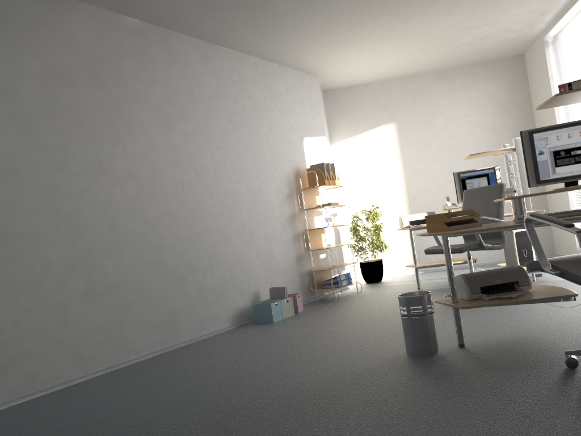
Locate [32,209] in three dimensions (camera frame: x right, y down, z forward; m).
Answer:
(-1.84, -0.06, 3.59)

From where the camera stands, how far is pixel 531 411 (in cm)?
205

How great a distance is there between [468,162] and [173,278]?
194 inches

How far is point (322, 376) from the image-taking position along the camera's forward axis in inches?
116

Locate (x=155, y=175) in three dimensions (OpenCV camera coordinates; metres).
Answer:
(-1.21, -0.38, 4.53)

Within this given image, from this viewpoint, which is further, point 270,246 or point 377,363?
point 270,246

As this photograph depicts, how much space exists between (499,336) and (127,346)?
2802mm

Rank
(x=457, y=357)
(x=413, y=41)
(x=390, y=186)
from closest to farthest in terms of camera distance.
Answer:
(x=457, y=357)
(x=413, y=41)
(x=390, y=186)

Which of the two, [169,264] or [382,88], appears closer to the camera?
[169,264]

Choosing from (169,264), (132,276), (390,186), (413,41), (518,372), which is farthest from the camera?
(390,186)

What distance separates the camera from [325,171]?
20.4 ft

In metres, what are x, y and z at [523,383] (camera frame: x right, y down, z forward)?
(1.10, 0.78, 2.38)

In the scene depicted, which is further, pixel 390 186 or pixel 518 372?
pixel 390 186

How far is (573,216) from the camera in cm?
272

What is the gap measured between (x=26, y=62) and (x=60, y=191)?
967mm

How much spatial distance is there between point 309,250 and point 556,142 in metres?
3.40

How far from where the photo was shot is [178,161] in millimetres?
4772

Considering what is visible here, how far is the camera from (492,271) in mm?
3246

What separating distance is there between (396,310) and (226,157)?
233 cm

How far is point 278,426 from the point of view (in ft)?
7.48

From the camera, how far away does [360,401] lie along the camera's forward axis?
8.02ft

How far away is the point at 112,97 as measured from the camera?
4267mm

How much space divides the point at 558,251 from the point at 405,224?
2707 millimetres
